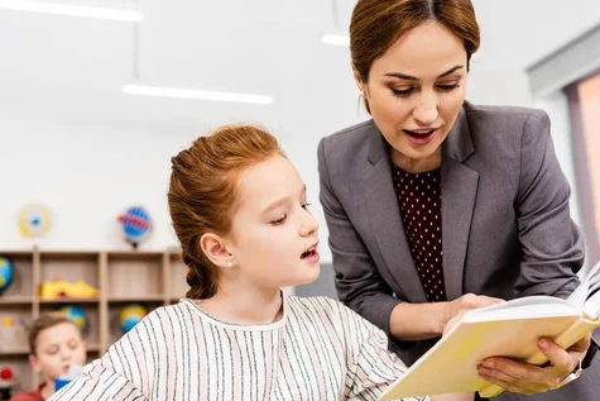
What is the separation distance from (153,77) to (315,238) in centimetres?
536

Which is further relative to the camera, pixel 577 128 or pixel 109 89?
pixel 109 89

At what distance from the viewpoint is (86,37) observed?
5.68 meters

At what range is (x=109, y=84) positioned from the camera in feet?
21.0

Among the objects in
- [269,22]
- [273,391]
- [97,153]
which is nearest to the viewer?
[273,391]

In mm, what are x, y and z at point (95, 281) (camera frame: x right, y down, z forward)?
(-1739, 687, 6554)

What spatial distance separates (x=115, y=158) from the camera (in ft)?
23.3

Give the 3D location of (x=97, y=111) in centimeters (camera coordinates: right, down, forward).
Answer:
(-179, -78, 686)

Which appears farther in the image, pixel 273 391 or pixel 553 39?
pixel 553 39

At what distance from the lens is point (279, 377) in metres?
1.17

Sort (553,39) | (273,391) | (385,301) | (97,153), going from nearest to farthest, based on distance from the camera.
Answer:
1. (273,391)
2. (385,301)
3. (553,39)
4. (97,153)

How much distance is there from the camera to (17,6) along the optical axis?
13.2 feet

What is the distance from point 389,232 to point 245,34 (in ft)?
15.4

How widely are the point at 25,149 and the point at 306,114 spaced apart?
256 cm

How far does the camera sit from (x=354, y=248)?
59.5 inches

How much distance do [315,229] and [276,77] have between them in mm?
5489

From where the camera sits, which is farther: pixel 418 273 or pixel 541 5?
pixel 541 5

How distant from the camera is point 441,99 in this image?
1.24 meters

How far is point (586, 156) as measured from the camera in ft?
15.7

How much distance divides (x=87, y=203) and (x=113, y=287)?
811mm

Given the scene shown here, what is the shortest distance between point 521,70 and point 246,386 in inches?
172

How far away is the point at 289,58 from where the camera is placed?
6336 mm

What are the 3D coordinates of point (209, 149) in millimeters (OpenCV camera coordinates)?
(-153, -85, 1301)
